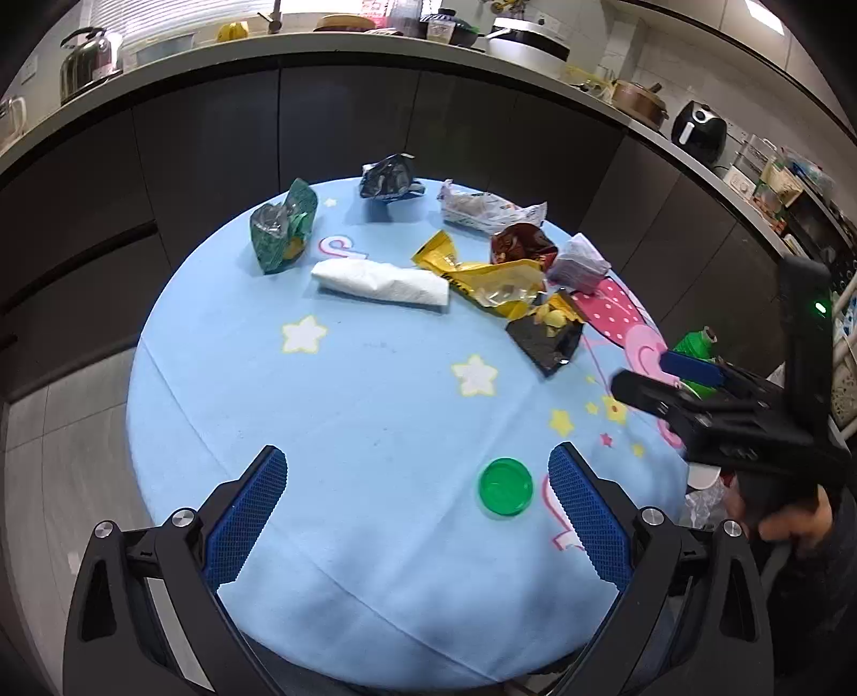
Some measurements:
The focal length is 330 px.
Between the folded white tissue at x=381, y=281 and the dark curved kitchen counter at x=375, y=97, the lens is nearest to the folded white tissue.
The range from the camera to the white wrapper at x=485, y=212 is 36 centimetres.
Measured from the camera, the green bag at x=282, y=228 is 26 centimetres away.
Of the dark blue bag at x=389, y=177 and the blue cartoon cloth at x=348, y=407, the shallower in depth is the blue cartoon cloth.
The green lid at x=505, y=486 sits 20 centimetres from the camera.
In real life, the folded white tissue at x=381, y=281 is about 12 centimetres long.
